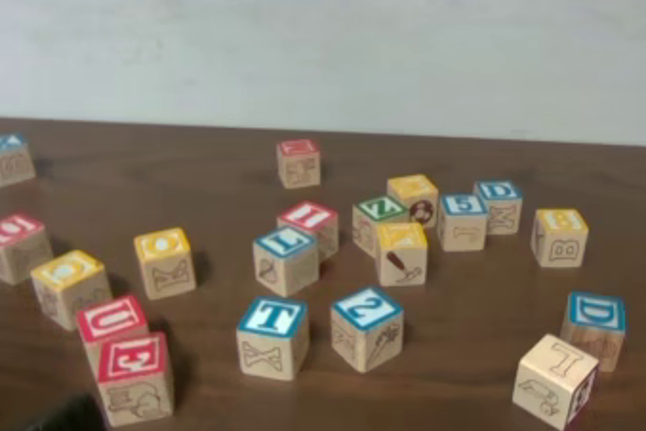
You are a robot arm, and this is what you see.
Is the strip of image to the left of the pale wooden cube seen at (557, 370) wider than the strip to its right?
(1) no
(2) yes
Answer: (2) yes
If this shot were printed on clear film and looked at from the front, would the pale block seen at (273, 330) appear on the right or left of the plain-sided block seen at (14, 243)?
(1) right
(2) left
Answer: (1) right
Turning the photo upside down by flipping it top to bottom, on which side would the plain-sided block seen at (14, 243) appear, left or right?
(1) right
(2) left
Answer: (2) left
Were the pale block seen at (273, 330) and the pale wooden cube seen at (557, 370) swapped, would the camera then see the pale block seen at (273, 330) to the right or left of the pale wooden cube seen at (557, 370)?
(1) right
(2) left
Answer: (1) right
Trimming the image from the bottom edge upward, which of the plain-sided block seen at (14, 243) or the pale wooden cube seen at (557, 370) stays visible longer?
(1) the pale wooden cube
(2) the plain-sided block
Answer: (2) the plain-sided block
